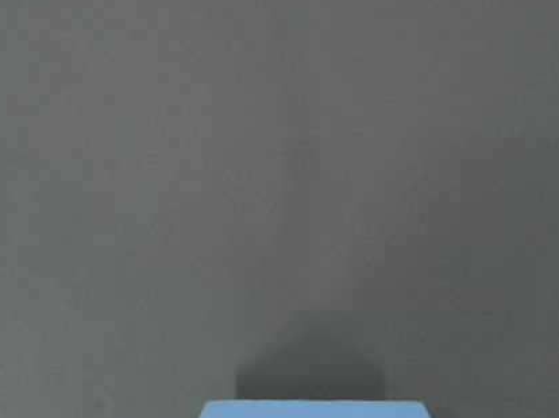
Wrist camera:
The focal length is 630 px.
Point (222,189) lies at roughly 18.6 cm from the camera.
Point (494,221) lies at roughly 18.5 cm from the camera.
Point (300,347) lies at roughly 18.9 cm from the camera.
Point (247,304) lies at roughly 18.8 cm from the camera.
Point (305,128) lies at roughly 18.4 cm from the camera.
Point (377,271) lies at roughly 18.6 cm from the camera.
